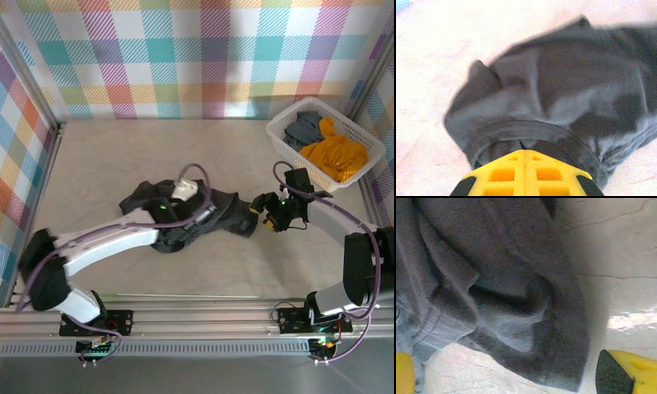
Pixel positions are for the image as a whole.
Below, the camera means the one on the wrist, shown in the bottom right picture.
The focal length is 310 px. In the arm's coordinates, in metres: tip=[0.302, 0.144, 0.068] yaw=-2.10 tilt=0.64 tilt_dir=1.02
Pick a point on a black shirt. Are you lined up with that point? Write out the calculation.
Black shirt: at (448, 257)
Where the gripper would land if lowered vertically: (574, 294)
Error right in the image ≈ -0.048 m
Error up in the image ≈ 0.013 m
Image right, in the arm's axes = (cos(yaw), sin(yaw)) = (cos(-2.10), sin(-2.10)) = (-0.505, -0.863)
Image up, in the arm's axes = (-sin(yaw), cos(yaw)) = (0.863, -0.505)
Move = error right · image right + error up · image up = -0.048 · (-0.505, -0.863) + 0.013 · (0.863, -0.505) = (0.035, 0.035) m
New position = tip + move = (0.302, 0.144) + (0.035, 0.035) = (0.337, 0.179) m
Length of the move = √(0.035² + 0.035²) = 0.049 m
Lined up (within 0.02 m)? 0.049 ≥ 0.02, so no
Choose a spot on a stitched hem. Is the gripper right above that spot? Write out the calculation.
Stitched hem: at (559, 352)
Where the gripper would land if lowered vertically: (574, 294)
Error right in the image ≈ -0.005 m
Error up in the image ≈ -0.035 m
Image right, in the arm's axes = (cos(yaw), sin(yaw)) = (cos(-2.10), sin(-2.10)) = (-0.505, -0.863)
Image up, in the arm's axes = (-sin(yaw), cos(yaw)) = (0.863, -0.505)
Move = error right · image right + error up · image up = -0.005 · (-0.505, -0.863) + (-0.035) · (0.863, -0.505) = (-0.028, 0.022) m
New position = tip + move = (0.302, 0.144) + (-0.028, 0.022) = (0.274, 0.166) m
Length of the move = √((-0.028)² + 0.022²) = 0.036 m
Lined up (within 0.02 m)? 0.036 ≥ 0.02, so no
